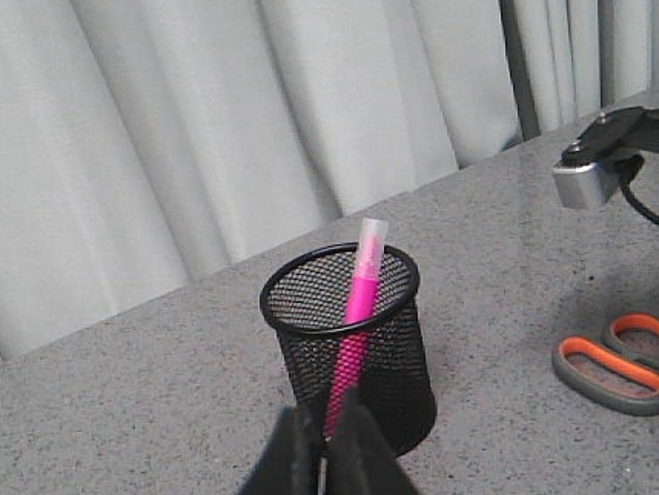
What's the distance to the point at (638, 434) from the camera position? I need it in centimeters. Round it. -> 40 centimeters
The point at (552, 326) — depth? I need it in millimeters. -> 497 millimeters
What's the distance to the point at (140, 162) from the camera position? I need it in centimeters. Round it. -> 59 centimeters
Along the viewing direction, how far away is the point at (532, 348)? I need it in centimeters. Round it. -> 48 centimeters
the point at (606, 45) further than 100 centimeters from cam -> no
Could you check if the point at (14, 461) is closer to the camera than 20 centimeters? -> no
